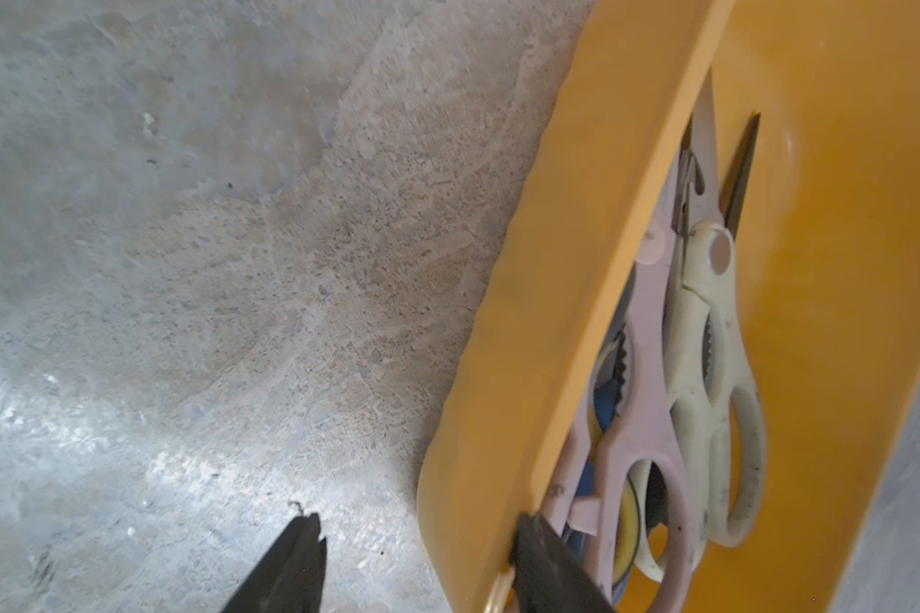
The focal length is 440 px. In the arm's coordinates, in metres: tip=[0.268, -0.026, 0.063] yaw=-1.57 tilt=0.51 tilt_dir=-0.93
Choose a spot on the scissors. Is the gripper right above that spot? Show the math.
Scissors: pixel (709, 380)
Going straight down, the gripper lands at: (356, 424)
Error right in the picture ~ 0.126 m
Error up in the picture ~ 0.004 m
Picture right, in the arm's axes = (cos(yaw), sin(yaw)) = (cos(-1.57), sin(-1.57)) = (0.001, -1.000)
Picture up, in the arm's axes = (-sin(yaw), cos(yaw)) = (1.000, 0.001)
Move = error right * picture right + error up * picture up = 0.126 * (0.001, -1.000) + 0.004 * (1.000, 0.001) = (0.004, -0.126) m
New position = tip + move = (0.268, -0.026) + (0.004, -0.126) = (0.272, -0.152) m
Distance to move = sqrt(0.004**2 + (-0.126)**2) = 0.126 m
Lined up (within 0.02 m)? 0.126 >= 0.02, so no
